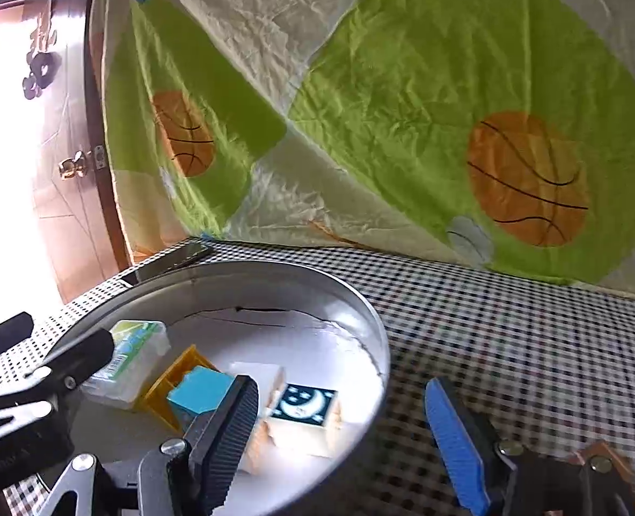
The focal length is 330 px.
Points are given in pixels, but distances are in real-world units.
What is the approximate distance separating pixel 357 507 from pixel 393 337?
170 millimetres

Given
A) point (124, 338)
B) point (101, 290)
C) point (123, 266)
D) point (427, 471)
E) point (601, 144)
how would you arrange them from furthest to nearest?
point (123, 266) > point (101, 290) > point (601, 144) > point (124, 338) > point (427, 471)

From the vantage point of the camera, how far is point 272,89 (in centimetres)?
41.5

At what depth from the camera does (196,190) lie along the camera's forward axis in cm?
52.2

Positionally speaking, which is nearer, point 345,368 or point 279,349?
point 345,368

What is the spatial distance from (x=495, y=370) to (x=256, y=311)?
23.6 centimetres

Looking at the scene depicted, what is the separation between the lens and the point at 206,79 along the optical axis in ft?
1.486

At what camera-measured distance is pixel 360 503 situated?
148 mm

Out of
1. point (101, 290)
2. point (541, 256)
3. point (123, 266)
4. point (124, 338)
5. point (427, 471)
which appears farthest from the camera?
point (123, 266)

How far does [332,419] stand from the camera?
176 millimetres

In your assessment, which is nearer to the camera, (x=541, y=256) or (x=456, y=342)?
(x=456, y=342)

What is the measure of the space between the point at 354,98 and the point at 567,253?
0.322m

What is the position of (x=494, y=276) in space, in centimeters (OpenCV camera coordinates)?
(23.0, 1.9, 38.7)

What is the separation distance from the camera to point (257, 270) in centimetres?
31.9

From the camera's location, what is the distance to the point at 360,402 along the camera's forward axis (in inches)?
8.23

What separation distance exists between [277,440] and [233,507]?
0.175ft

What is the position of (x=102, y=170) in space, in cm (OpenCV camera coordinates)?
(-49.4, -21.5, 62.6)

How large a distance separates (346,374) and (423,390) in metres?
0.062

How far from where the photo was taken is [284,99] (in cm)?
41.6

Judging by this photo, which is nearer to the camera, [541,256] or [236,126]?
[541,256]

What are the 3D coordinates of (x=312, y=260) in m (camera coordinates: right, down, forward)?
(-0.007, 0.004, 0.471)

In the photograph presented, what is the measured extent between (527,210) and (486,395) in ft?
0.752

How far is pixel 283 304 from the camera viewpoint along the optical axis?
323mm
